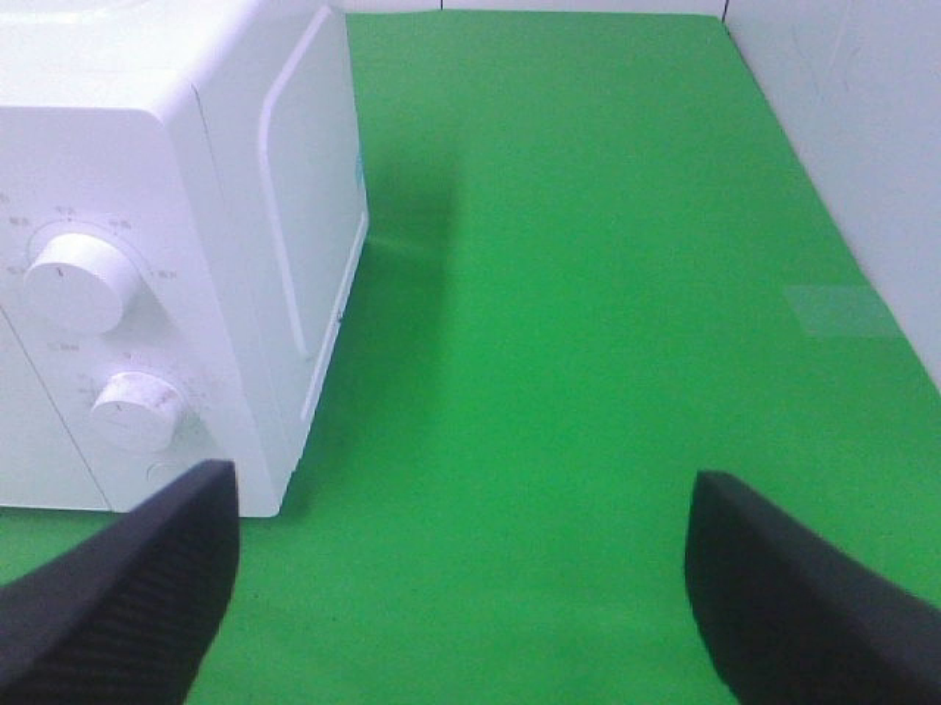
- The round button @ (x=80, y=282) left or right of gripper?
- Left
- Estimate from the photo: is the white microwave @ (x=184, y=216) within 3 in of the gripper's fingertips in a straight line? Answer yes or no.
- No
